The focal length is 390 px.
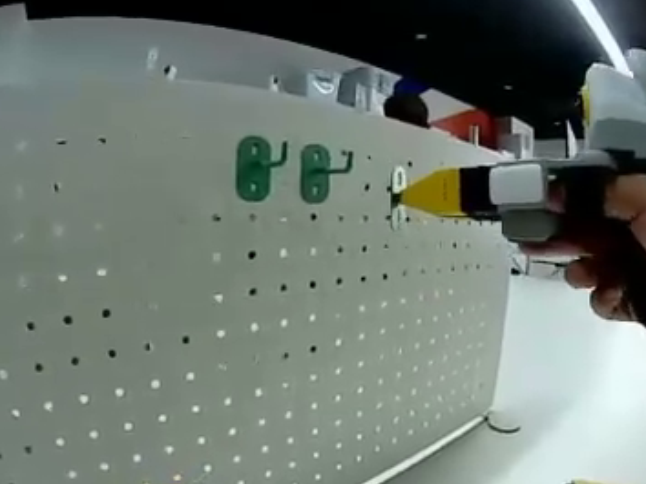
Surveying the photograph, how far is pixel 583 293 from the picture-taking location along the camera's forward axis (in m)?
1.471

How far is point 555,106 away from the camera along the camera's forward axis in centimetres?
415.1

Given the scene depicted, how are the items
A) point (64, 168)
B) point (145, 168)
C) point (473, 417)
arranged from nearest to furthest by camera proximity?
point (64, 168)
point (145, 168)
point (473, 417)

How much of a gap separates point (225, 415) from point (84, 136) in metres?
0.214

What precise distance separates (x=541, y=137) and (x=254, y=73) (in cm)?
428.4

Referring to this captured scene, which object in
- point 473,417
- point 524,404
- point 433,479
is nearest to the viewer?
point 433,479

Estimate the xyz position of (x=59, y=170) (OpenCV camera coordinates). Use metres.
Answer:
(-0.155, -0.049, 0.186)

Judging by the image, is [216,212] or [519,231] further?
[216,212]

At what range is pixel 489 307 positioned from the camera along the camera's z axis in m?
0.459

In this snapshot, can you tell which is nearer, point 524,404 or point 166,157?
point 166,157

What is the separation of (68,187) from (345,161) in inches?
8.05

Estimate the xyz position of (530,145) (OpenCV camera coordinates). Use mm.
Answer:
(2646, -1386, 4481)

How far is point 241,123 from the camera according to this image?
0.253 metres

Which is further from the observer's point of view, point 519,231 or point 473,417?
point 473,417

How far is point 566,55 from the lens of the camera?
3045 millimetres

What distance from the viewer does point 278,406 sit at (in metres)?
0.285

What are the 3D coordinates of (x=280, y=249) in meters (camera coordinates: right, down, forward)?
(-0.031, 0.005, 0.279)

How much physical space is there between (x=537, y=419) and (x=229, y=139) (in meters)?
0.550

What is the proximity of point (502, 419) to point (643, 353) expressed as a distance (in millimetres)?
580

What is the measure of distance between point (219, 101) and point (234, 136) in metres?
0.027

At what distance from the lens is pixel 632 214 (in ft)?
0.475

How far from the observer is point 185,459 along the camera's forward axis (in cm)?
23.8

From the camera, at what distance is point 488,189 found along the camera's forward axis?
0.197m
